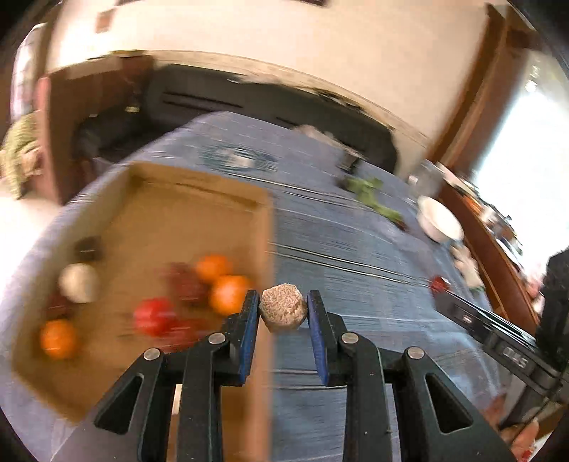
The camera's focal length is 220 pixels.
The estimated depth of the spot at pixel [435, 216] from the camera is 20 in.
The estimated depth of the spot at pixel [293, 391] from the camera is 6 in.
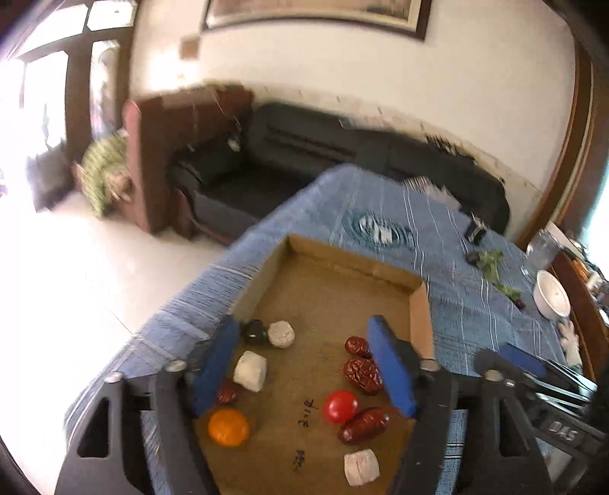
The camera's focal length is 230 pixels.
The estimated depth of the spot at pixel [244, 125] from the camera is 56 in.
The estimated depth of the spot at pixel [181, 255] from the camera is 52 in.
